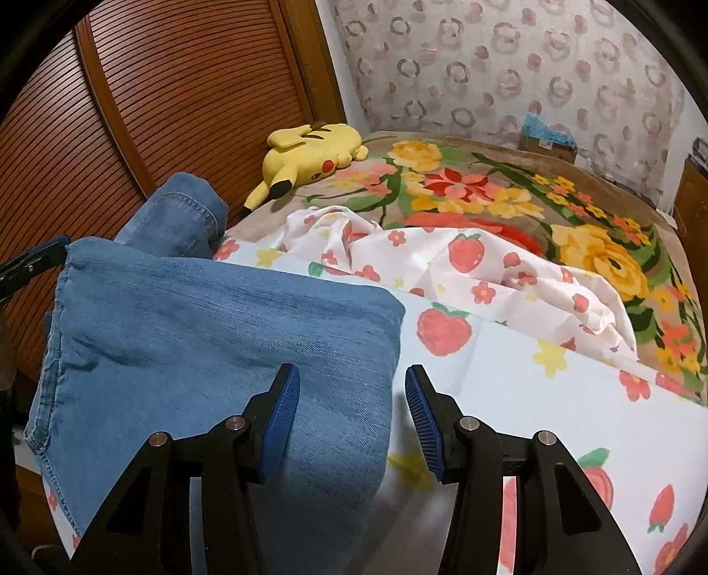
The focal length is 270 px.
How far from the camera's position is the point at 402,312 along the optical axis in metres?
0.163

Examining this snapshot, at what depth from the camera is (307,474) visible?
0.092 metres

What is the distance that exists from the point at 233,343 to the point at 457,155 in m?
0.970

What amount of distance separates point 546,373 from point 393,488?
108 mm

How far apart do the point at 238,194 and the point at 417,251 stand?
617 mm

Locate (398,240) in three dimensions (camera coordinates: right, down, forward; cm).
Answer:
(8.9, -11.8, 49.5)

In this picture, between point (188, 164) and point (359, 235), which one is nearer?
point (359, 235)

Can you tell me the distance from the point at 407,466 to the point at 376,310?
83mm

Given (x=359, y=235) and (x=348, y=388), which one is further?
(x=359, y=235)

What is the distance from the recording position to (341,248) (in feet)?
1.600

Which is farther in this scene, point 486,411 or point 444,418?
point 486,411

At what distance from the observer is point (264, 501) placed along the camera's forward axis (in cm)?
8.6

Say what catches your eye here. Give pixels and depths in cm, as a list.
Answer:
- strawberry sheet (509,367): 14.0 cm

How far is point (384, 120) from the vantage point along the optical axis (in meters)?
1.599

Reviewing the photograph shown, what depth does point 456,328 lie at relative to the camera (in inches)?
6.45

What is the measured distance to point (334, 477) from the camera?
9.2cm

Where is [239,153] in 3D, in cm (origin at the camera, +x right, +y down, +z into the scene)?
(-34.3, -47.3, 72.9)

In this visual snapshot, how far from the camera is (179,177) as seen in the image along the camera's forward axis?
0.818ft
